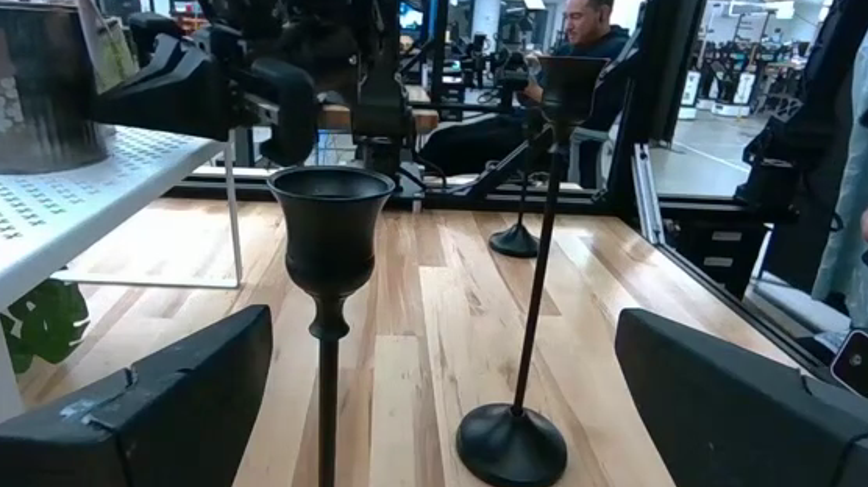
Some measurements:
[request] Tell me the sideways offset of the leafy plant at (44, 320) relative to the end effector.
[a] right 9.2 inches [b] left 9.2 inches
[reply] b
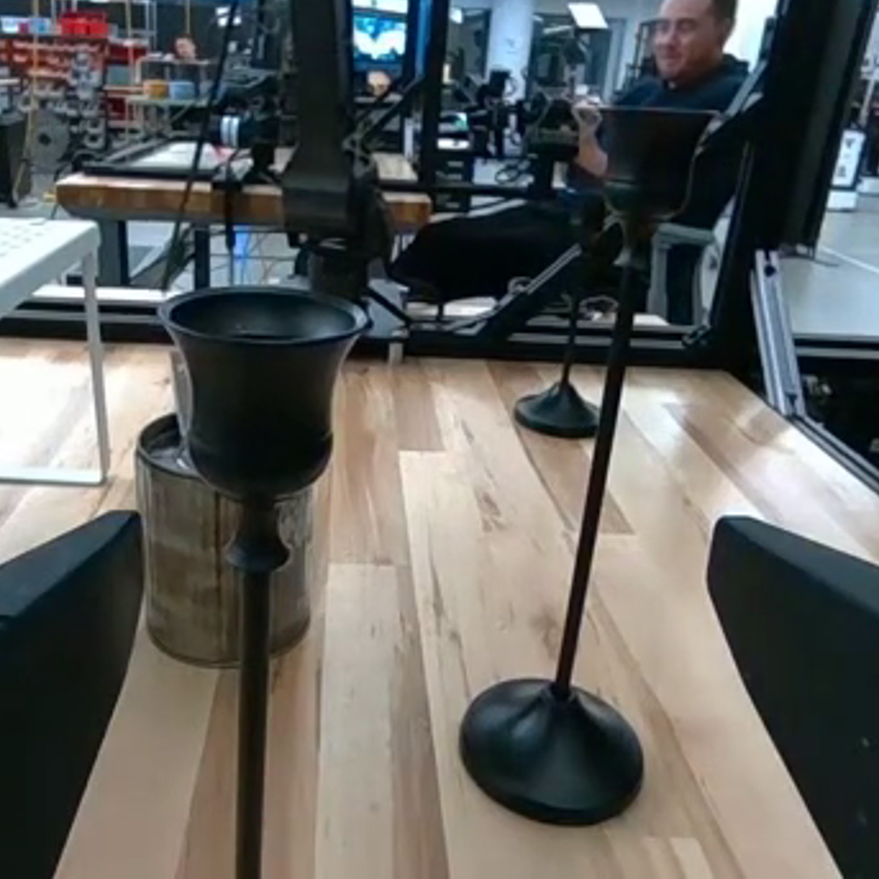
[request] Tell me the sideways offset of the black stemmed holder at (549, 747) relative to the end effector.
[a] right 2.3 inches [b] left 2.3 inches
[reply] a
